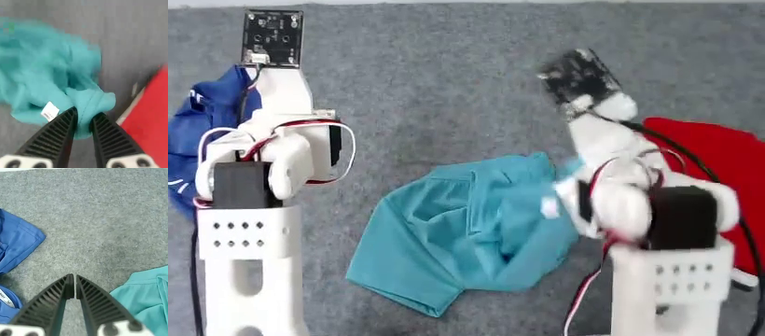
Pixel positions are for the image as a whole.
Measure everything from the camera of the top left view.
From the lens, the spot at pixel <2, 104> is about 0.276 meters away.
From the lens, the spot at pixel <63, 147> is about 0.089 meters away.
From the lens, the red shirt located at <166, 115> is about 0.246 meters away.
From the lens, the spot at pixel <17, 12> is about 0.295 meters away.
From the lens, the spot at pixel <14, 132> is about 0.275 meters away.
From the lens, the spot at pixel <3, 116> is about 0.274 meters away.
